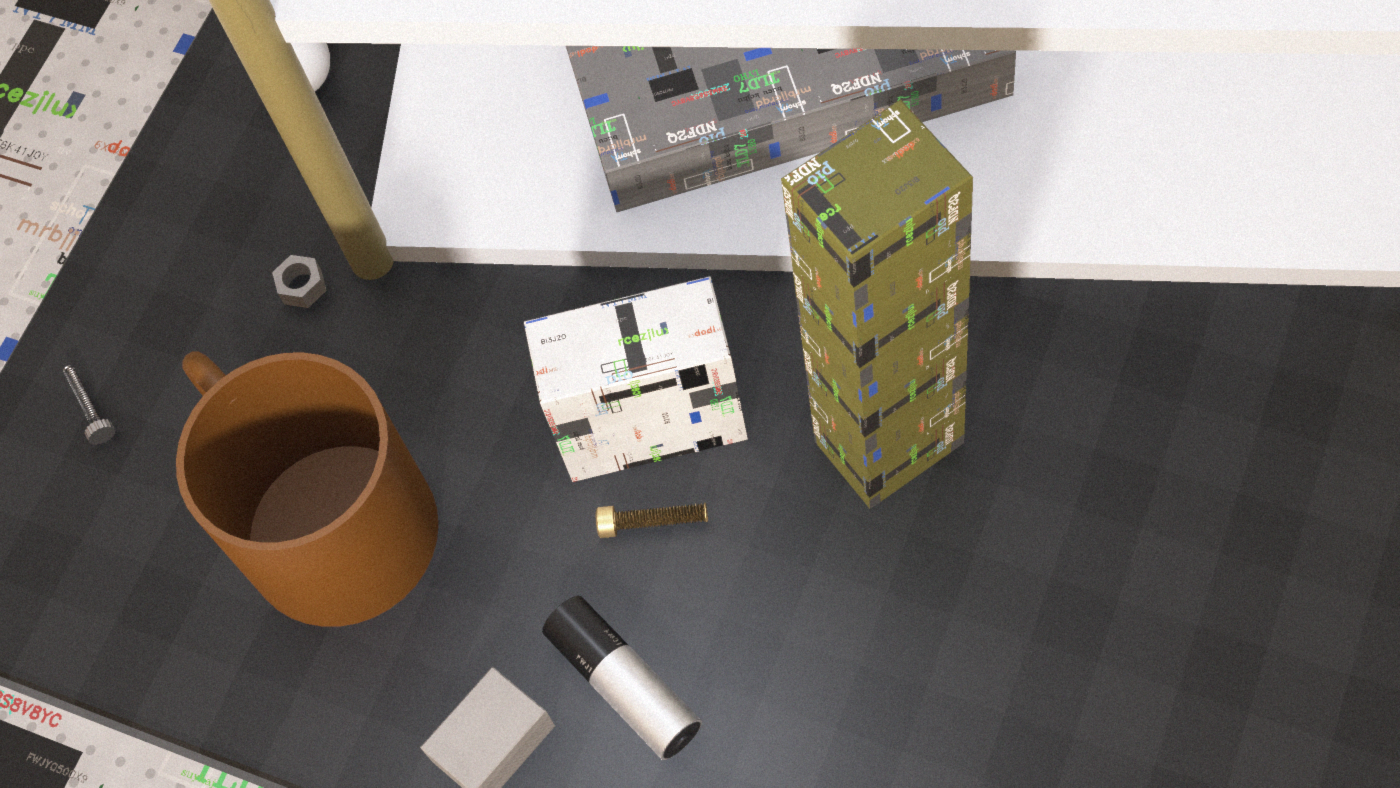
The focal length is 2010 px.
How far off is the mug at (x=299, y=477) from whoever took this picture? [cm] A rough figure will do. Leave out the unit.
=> 83
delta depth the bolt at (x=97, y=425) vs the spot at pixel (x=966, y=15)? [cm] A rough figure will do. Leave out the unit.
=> 15
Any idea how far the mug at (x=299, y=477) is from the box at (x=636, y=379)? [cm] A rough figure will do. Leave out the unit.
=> 17
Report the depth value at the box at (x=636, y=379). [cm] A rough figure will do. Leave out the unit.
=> 75
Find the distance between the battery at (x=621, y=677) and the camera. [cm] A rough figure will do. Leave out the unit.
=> 76
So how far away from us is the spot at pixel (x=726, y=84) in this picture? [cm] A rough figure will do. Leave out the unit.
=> 84
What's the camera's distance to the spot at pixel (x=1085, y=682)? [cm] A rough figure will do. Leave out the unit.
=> 76
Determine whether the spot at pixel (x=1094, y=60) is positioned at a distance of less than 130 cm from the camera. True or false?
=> True.
